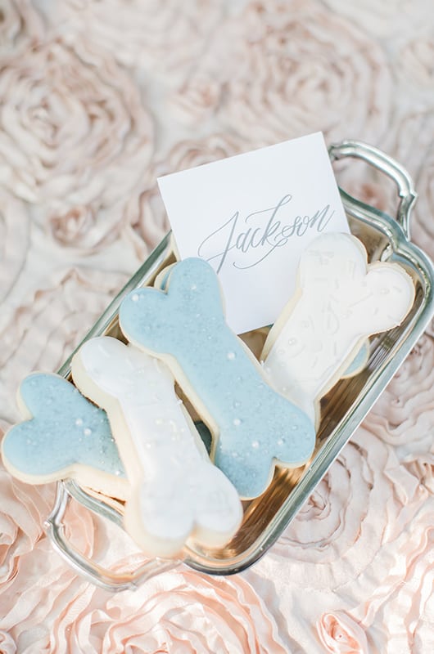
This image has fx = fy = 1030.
| more distant of the white iced bone cookie located at (156,451) / the place card located at (255,221) | the place card |
| length (the white iced bone cookie located at (156,451)) | 9 cm |
| object width the place card located at (255,221) | 10 cm |
| measured distance the bone-shaped dog treat located at (218,376) to the place card located at (255,221) | 9 cm |
| the bone-shaped dog treat located at (218,376) distance from viewpoint | 42 cm |
